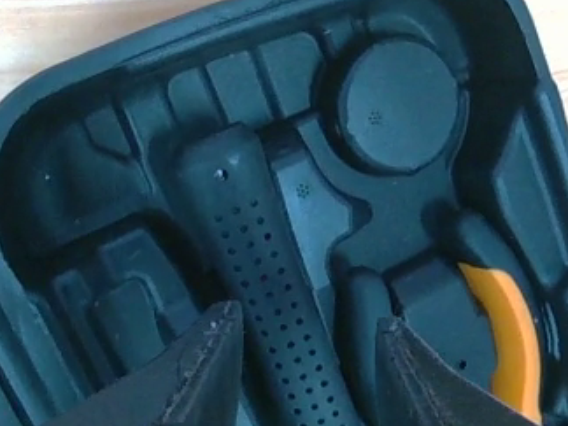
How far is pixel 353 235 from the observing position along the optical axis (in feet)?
0.605

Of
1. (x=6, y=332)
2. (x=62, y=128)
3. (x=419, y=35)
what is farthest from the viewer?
(x=419, y=35)

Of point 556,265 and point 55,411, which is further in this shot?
point 556,265

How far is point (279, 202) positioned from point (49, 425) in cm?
9.3

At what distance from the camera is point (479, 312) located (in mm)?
195

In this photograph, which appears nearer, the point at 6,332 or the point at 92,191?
the point at 6,332

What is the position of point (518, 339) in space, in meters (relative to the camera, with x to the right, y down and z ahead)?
(0.067, 0.036, 0.193)

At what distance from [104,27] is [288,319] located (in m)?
0.085

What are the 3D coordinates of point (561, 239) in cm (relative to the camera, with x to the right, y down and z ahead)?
(7.9, 0.7, 19.1)

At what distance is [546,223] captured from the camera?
7.44 inches

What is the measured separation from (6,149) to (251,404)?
0.083m

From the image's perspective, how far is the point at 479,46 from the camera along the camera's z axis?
0.613 feet

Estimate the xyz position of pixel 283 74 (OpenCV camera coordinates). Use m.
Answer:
(0.000, -0.036, 0.179)

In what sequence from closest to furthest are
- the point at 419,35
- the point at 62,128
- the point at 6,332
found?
the point at 6,332
the point at 62,128
the point at 419,35

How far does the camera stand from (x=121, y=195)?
171mm

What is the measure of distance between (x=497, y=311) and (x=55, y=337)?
0.120 meters

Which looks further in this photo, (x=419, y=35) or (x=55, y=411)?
(x=419, y=35)

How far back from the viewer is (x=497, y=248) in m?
0.186

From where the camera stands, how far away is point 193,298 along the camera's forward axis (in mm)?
164

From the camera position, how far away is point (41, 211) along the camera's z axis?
0.165 m

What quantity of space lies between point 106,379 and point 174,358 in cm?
5.2

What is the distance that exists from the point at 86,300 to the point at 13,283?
0.056 ft

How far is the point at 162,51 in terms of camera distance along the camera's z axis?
0.142m
